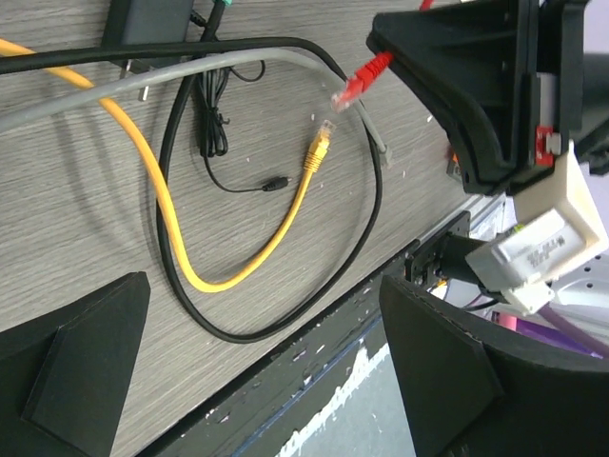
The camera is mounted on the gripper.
Looking at the spot at x=404, y=369 and the spot at x=387, y=427, what sits nearer the lens is the spot at x=404, y=369.
The spot at x=492, y=45 has a depth from the camera of 23.5 centimetres.
From the spot at x=387, y=427 to the spot at x=376, y=188 it is 36.5 centimetres.
